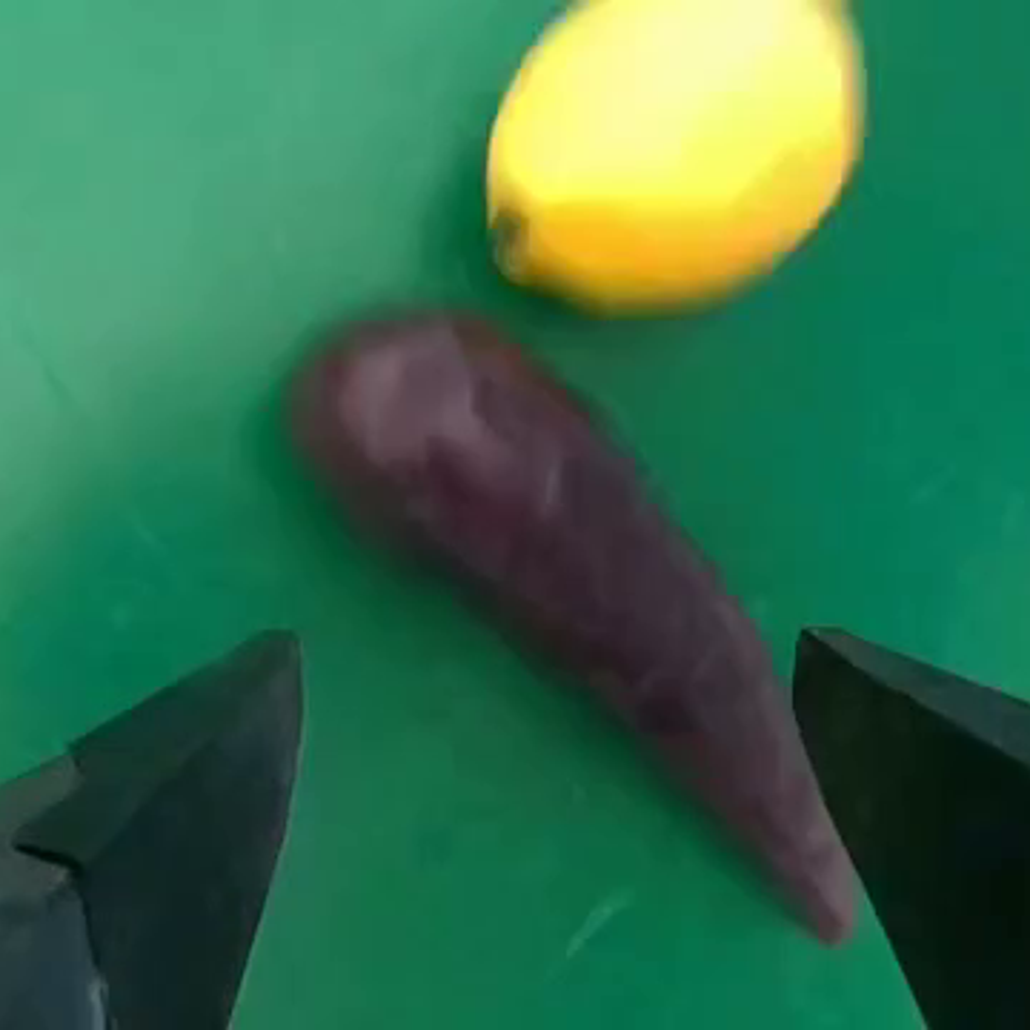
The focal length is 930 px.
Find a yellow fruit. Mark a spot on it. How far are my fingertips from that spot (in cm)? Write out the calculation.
Where the fingertips would meet: pixel (546, 687), depth: about 11.0 cm
Yellow fruit: pixel (676, 118), depth: about 14.1 cm
Ahead = object depth - fingertip depth = 14.1 - 11.0 = 3.1 cm
Right of the fingertips: about 2.3 cm
Down from the fingertips: about -8.1 cm
Straight-line distance = sqrt(ahead^2 + right^2 + down^2) = sqrt(3.1^2 + 2.3^2 + (-8.1)^2) = 9.0 cm
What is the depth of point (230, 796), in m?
0.084
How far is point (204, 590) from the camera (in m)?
0.163
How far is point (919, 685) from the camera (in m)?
0.087
